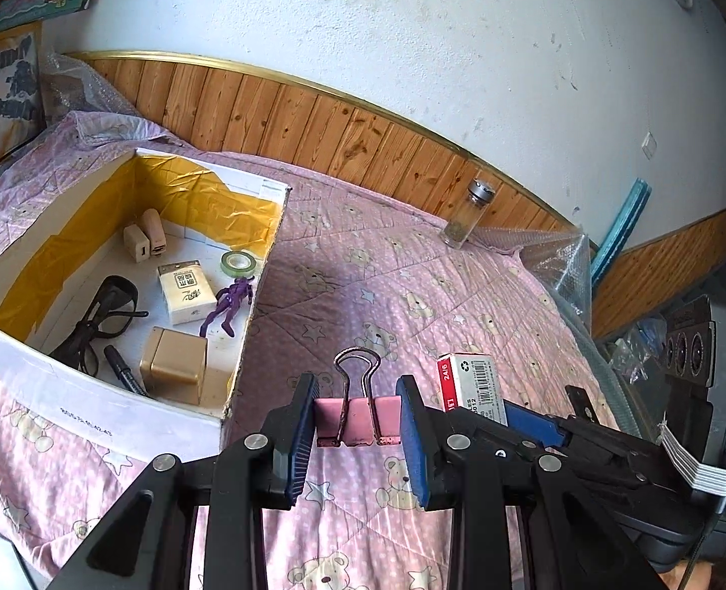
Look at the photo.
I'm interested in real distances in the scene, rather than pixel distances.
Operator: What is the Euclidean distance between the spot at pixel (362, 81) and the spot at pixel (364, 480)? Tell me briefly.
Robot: About 74.9 cm, straight-line.
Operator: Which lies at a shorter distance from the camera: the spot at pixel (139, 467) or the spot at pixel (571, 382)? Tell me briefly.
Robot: The nearer one is the spot at pixel (139, 467).
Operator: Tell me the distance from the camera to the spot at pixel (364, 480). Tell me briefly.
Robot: It's about 25.0 cm away.
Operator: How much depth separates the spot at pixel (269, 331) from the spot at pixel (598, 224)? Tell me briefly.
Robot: Depth difference is 57.7 cm.
